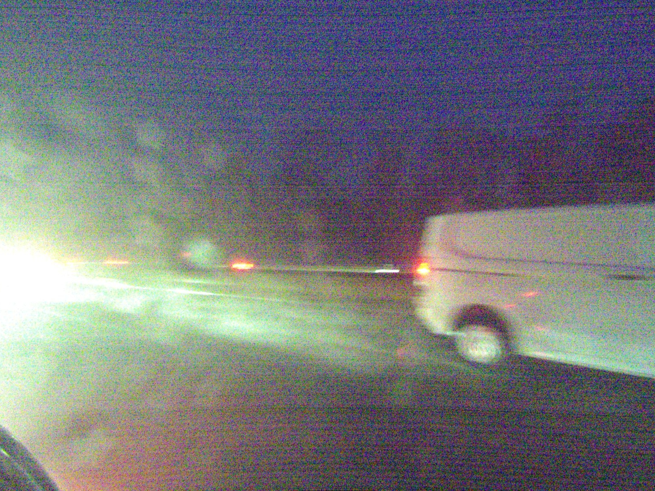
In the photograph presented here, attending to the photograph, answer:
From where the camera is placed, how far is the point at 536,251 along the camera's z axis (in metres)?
4.54

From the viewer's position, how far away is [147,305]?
451 inches

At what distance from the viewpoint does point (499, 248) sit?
4.80 m

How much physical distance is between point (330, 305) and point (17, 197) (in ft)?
25.4

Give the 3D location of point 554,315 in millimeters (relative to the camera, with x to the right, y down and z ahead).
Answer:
(2454, 736, 4366)

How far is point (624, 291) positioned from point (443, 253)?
6.44ft

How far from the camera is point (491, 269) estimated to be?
4817 millimetres

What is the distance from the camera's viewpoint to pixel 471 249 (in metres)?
4.97

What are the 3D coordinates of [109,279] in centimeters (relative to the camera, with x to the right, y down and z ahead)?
(-1038, 159, 1974)

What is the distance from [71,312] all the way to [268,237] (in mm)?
49184

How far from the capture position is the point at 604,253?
160 inches

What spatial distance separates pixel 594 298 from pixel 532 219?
1.11 meters

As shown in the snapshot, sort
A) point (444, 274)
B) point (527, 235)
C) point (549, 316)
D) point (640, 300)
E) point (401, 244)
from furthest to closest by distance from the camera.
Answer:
point (401, 244)
point (444, 274)
point (527, 235)
point (549, 316)
point (640, 300)

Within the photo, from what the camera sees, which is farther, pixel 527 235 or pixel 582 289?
pixel 527 235

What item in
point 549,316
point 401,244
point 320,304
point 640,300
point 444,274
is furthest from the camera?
point 320,304

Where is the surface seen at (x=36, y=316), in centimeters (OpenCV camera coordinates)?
(-725, 172, 1035)

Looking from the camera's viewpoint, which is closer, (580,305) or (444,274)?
(580,305)

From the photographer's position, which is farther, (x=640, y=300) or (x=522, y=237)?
(x=522, y=237)

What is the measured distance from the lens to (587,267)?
4257 mm

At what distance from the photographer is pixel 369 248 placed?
6.08m

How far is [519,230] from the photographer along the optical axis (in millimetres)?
4744

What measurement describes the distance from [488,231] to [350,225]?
214 centimetres

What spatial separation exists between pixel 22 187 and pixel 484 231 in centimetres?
478
